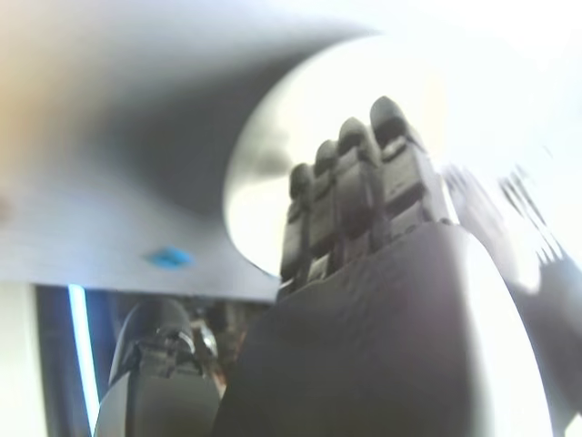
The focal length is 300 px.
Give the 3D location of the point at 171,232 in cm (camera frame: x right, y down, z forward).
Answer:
(-12.9, 0.0, 27.5)

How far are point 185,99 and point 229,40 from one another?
0.129ft

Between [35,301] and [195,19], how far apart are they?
525 mm

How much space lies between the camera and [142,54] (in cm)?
12.8

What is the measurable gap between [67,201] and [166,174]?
0.209ft

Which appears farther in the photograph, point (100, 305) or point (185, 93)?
point (100, 305)

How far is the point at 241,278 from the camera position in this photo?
494 millimetres

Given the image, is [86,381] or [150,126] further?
[86,381]

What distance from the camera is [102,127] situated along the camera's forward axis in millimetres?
154

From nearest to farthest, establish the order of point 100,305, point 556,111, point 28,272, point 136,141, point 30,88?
point 30,88
point 136,141
point 28,272
point 556,111
point 100,305

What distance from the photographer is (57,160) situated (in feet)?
0.528

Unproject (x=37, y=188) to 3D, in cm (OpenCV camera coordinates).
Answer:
(-16.1, -2.6, 17.2)

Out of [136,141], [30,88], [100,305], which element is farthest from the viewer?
[100,305]

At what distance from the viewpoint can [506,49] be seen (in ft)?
0.724

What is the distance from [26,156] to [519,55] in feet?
1.105

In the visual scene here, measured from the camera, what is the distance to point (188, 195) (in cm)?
23.5

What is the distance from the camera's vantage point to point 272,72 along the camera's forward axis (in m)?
0.162

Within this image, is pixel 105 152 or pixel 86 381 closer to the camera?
pixel 105 152

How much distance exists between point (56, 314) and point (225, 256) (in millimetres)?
316

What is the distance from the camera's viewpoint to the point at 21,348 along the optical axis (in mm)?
404

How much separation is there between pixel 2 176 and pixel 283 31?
166mm

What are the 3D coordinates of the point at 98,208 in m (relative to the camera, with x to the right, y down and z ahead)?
(-0.150, -0.017, 0.209)

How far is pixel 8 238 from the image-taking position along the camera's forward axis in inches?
7.82
